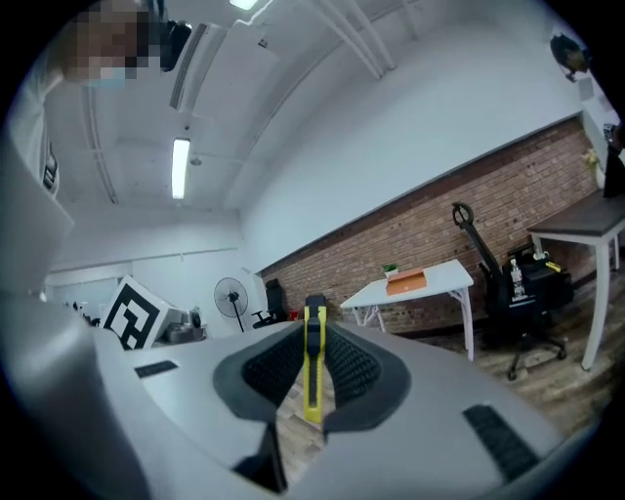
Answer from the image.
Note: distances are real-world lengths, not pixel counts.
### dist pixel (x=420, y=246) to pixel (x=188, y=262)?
3.8 metres

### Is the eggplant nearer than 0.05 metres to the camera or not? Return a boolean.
The camera can't see the eggplant from here.

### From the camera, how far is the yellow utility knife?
It's about 0.1 metres away.

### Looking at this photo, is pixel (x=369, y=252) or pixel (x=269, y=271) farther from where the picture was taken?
Pixel (x=269, y=271) is more distant.

